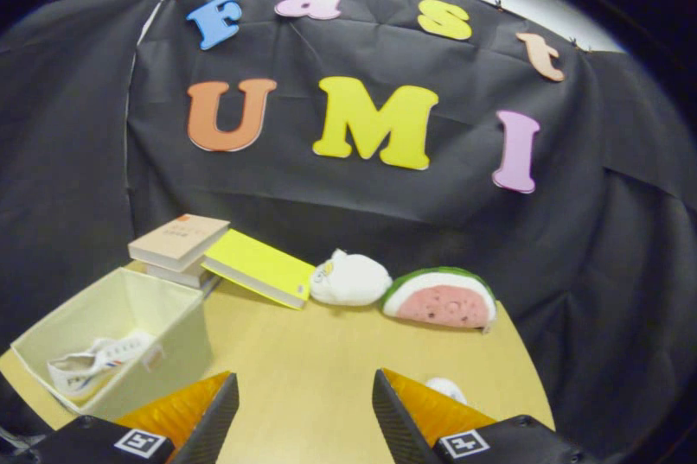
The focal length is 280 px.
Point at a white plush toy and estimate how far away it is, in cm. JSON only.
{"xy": [350, 278], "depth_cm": 64.2}
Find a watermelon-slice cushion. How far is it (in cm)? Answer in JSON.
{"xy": [442, 297], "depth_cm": 59.5}
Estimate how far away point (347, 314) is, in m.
0.65
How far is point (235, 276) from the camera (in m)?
0.63
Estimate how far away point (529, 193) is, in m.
0.69
